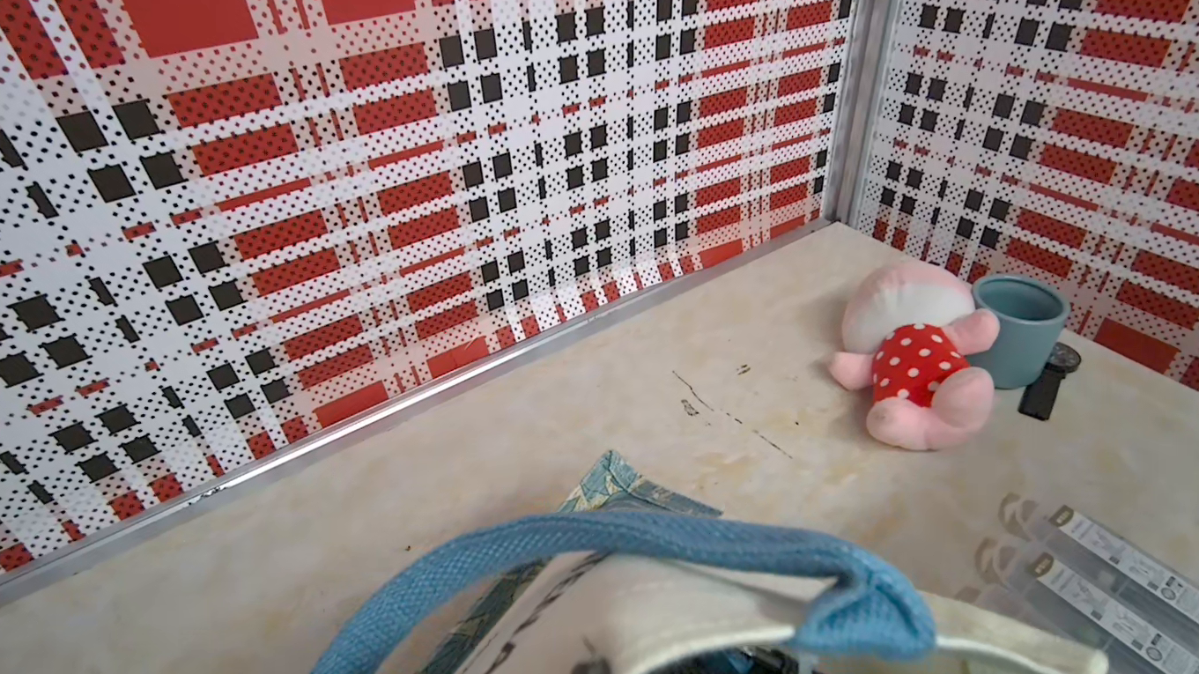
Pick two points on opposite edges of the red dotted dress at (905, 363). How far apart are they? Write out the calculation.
Actual size ≈ 5.5 cm
Opposite edges: (885, 342), (934, 392)
Apparent size = sqrt((934 - 885)^2 + (392 - 342)^2) = 70 px
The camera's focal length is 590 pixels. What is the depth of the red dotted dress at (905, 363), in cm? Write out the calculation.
Depth = focal length * actual size / apparent size = 590 * 5.5 / 70 = 46.4 cm
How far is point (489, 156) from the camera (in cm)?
55.6
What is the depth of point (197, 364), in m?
0.504
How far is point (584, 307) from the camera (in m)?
0.714
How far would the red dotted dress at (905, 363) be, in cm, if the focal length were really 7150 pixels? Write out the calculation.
Depth = focal length * actual size / apparent size = 7150 * 5.5 / 70 = 561.8 cm
